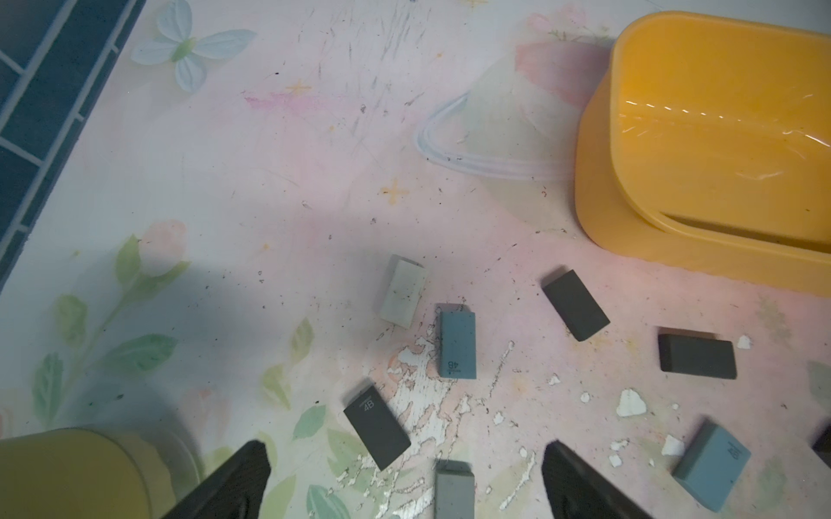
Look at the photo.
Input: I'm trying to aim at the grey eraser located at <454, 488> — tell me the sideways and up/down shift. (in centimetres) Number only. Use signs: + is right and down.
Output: [2.9, 11.0]
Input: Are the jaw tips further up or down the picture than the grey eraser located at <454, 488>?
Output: up
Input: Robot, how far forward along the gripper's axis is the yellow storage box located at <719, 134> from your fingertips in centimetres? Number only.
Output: 21.3
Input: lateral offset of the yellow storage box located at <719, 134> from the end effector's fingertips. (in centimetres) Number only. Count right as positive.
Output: 27.0
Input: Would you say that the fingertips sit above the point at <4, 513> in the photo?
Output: yes
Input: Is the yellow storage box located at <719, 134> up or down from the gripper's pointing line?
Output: up
